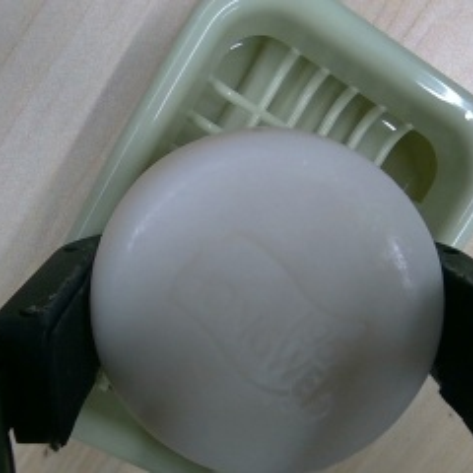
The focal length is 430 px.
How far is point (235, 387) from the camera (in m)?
0.075
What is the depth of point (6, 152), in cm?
12.5
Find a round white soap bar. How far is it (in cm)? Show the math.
Location: (267, 282)
Edge pixels: (91, 301), (442, 301)
Size in pixels = 442 - 91 = 351 px
True size ~ 6.2 cm
Distance from the camera = focal length * true size / size in pixels = 430 * 6.2 / 351 = 7.6 cm
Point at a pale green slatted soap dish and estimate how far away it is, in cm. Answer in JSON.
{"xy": [278, 64], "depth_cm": 11.1}
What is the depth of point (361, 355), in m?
0.074
